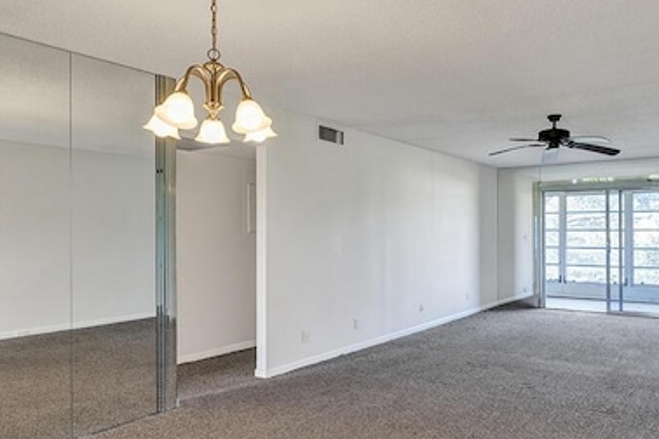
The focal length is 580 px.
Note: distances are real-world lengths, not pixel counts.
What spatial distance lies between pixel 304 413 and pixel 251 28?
113 inches

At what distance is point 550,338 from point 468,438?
4.21 metres

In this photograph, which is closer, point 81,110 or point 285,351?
point 81,110

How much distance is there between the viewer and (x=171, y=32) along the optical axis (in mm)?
3938

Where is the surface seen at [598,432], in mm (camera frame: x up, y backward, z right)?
(-1530, -3897, 1933)

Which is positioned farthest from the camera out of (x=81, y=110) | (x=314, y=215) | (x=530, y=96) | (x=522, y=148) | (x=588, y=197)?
(x=588, y=197)

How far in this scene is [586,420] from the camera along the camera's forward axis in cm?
417

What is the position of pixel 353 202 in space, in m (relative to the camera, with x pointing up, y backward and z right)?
(0.19, -7.13, 0.30)

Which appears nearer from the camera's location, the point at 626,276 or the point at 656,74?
the point at 656,74

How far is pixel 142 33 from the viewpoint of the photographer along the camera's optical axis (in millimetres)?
3982

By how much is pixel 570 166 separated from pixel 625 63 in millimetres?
6522

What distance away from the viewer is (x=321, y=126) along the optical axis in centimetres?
668

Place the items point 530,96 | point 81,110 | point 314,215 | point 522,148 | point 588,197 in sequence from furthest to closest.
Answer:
point 588,197 → point 522,148 → point 314,215 → point 530,96 → point 81,110

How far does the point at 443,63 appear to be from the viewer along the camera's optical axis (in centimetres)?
450

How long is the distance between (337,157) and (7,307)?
12.6ft

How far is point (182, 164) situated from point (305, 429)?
3477 mm

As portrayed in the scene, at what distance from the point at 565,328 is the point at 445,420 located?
4906 millimetres

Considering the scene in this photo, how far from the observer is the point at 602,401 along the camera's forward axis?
466 centimetres

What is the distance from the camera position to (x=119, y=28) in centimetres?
390

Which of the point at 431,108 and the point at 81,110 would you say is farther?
the point at 431,108

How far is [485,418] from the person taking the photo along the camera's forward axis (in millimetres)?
4276

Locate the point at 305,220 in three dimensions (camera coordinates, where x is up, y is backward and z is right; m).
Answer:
(-0.02, -6.35, -0.25)

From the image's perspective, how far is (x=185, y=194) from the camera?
261 inches
